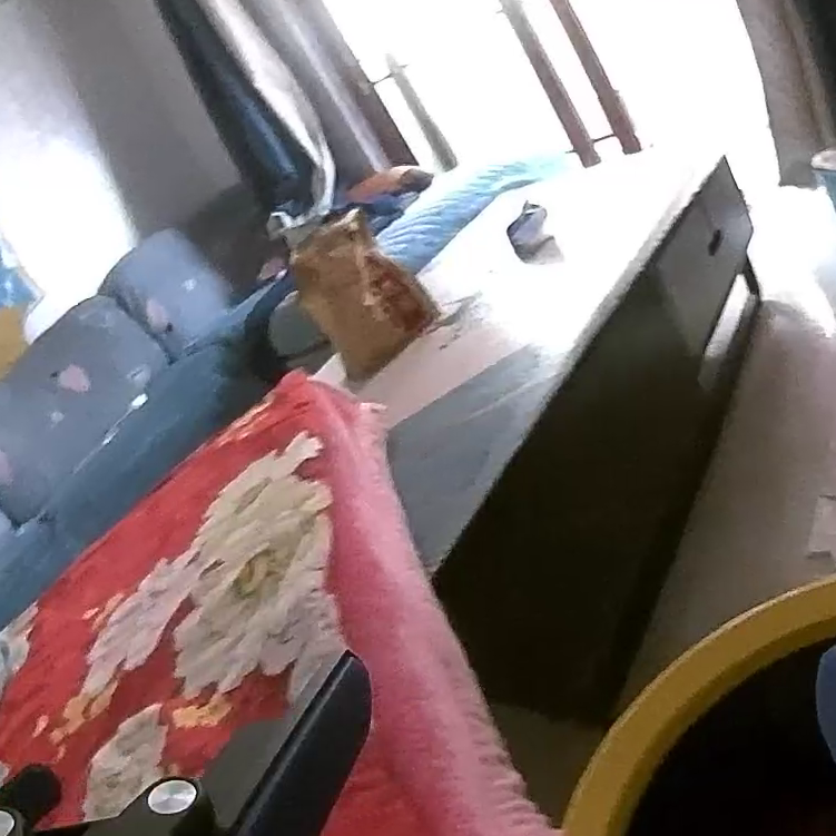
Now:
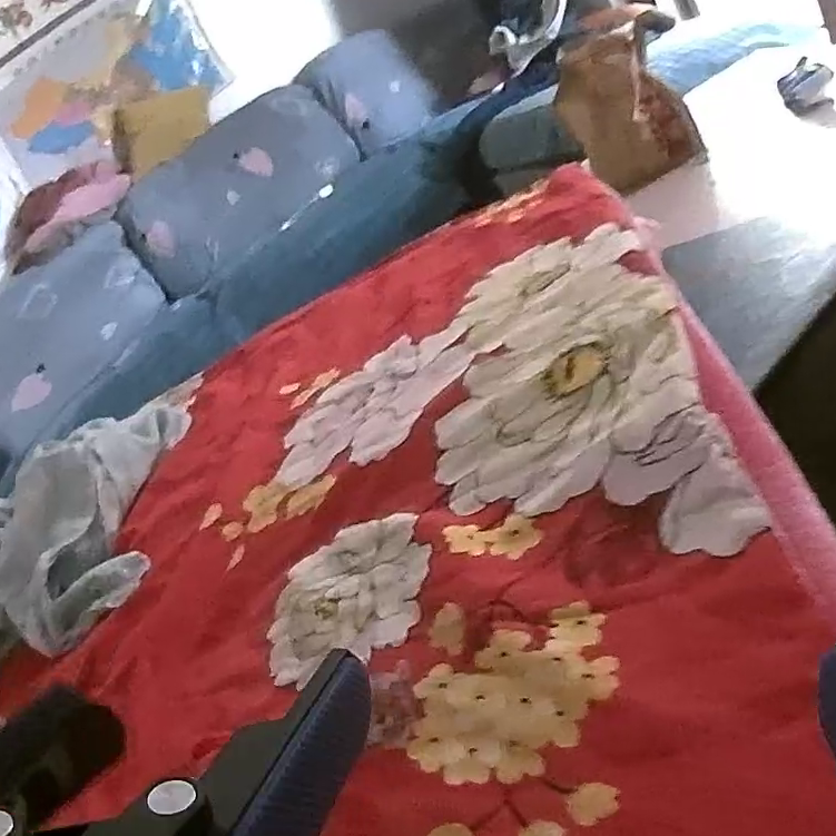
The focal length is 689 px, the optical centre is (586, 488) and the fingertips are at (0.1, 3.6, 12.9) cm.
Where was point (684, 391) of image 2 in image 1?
[310, 581]
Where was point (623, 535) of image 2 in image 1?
[271, 698]
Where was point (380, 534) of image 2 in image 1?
[141, 722]
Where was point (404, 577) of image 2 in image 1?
[154, 751]
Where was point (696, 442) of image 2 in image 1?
[308, 621]
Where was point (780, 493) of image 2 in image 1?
[380, 646]
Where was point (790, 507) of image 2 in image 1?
[386, 655]
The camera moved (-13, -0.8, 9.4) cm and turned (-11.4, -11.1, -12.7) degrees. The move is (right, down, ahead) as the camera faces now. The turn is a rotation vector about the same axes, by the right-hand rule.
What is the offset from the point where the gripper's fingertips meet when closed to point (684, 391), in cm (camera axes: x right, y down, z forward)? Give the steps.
Same point in image 1: (310, 581)
Lens distortion: too large to triangulate
Depth ≈ 30.7 cm
Right of the camera = (x − centre x) × depth / focal length = (684 − 586) × 30.7 / 689 = 4.4 cm
Down from the camera = (y − centre y) × depth / focal length = (391 − 488) × 30.7 / 689 = -4.3 cm
From the fingertips = (right, down, depth) − fingertips = (4.4, -4.3, 30.7) − (0.1, 3.6, 12.9) = (4.3, -7.9, 17.8) cm
If I closed now, would that point be between the fingertips? no
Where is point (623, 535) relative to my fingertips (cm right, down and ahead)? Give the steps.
Same point in image 1: (271, 698)
Lens distortion: too large to triangulate
Depth ≈ 27.6 cm
Right of the camera = (x − centre x) × depth / focal length = (623 − 586) × 27.6 / 689 = 1.5 cm
Down from the camera = (y − centre y) × depth / focal length = (535 − 488) × 27.6 / 689 = 1.9 cm
From the fingertips = (right, down, depth) − fingertips = (1.5, 1.9, 27.6) − (0.1, 3.6, 12.9) = (1.4, -1.7, 14.7) cm
If I closed now, would that point be between the fingertips? no
